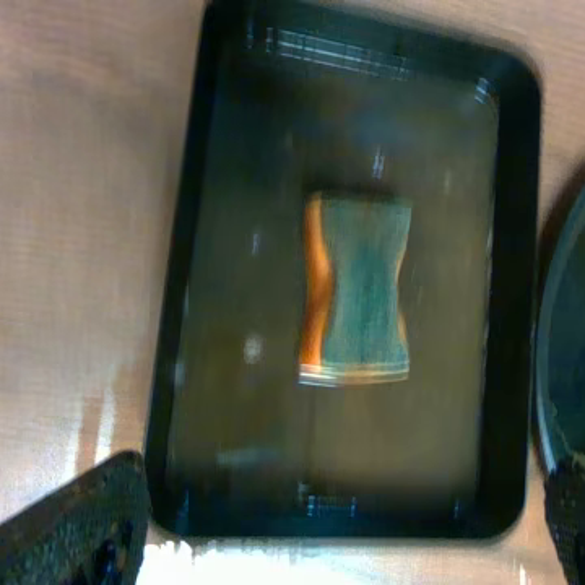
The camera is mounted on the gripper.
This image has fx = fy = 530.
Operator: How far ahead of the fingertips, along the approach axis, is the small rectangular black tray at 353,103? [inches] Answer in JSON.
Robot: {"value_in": 9.9}
